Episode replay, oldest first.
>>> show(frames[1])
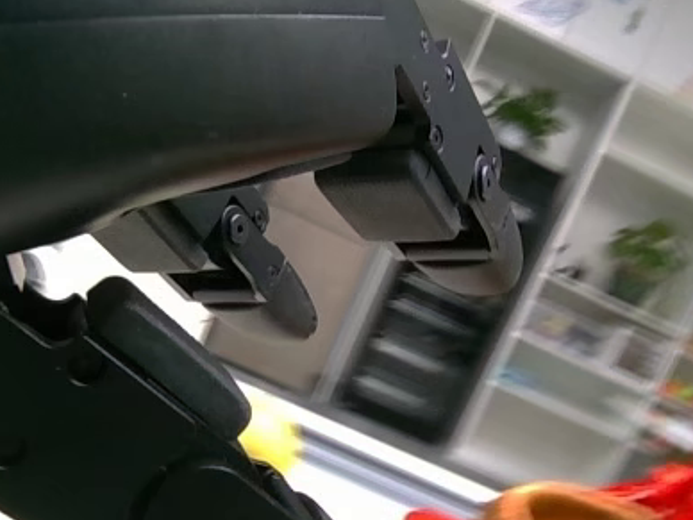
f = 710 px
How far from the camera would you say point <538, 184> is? The camera is 156.7 inches from point <538, 184>.
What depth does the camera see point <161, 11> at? 2.7 inches, roughly.
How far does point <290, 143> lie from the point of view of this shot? It's roughly 3.3 inches from the lens.
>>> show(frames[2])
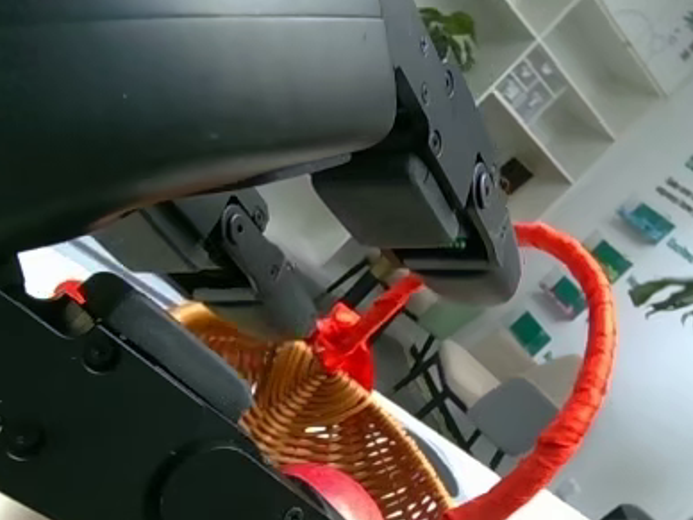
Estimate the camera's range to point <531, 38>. I'd say 158.5 inches.
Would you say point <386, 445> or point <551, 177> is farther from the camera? Point <551, 177>, by depth.
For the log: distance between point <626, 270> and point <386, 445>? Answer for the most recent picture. It's about 136.8 inches.
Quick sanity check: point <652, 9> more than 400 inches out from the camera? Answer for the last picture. No.
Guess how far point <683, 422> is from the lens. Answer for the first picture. 140.2 inches from the camera.
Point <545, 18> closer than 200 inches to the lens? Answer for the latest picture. Yes.
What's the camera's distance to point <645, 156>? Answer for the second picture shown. That's 153.4 inches.
